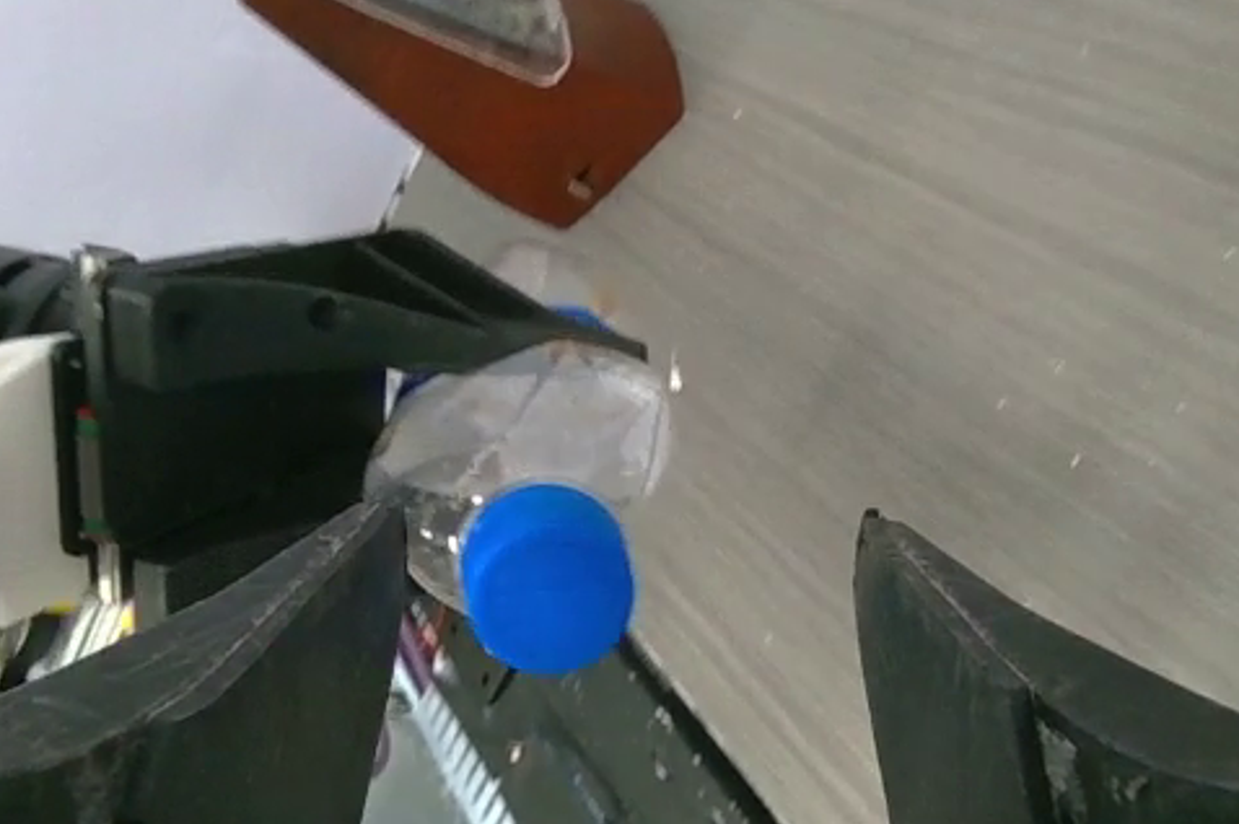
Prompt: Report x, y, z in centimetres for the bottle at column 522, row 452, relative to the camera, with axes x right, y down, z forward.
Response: (-2.8, 1.1, 24.9)

